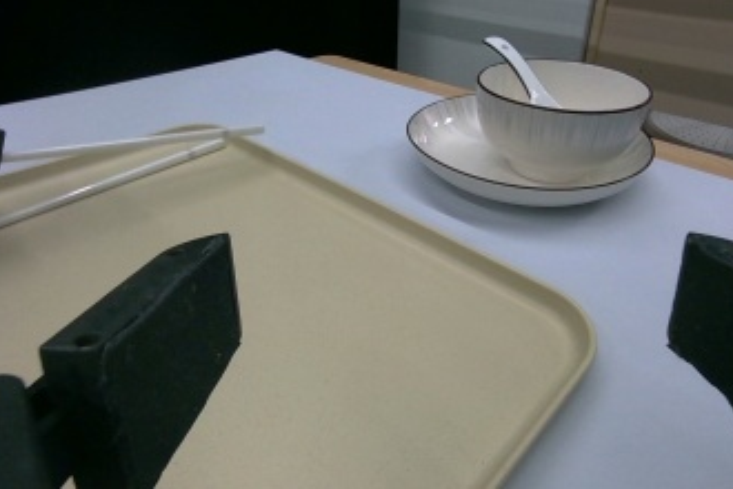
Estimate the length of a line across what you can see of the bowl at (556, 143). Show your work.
Actual span ≈ 10.1 cm
Opposite edges: (480, 122), (643, 122)
Span in pixels = 643 − 480 = 163 px
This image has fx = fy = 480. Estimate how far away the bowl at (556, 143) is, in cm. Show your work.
Distance from the camera = focal length × actual span / span in pixels = 480 × 10.1 / 163 = 29.7 cm
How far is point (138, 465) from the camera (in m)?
0.061
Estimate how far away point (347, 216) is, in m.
0.312
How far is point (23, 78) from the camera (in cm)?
87.2
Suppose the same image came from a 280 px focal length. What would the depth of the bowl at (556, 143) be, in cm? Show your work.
Distance from the camera = focal length × actual span / span in pixels = 280 × 10.1 / 163 = 17.3 cm
